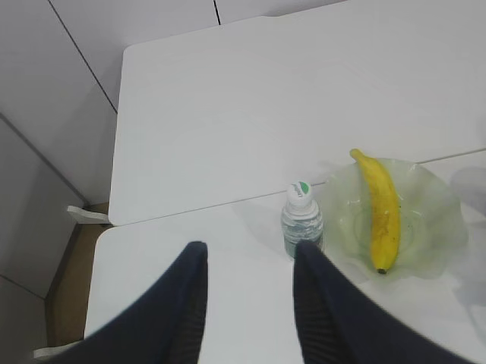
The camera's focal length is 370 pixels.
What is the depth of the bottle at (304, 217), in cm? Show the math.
Real size ≈ 5.7 cm
Opposite edges: (281, 221), (321, 215)
Size in pixels = √((321 - 281)² + (221 - 215)²) = 40 px
Depth = focal length · real size / size in pixels = 370 · 5.7 / 40 = 52.7 cm
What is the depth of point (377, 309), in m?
0.080
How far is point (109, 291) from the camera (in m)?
0.629
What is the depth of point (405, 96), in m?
0.789
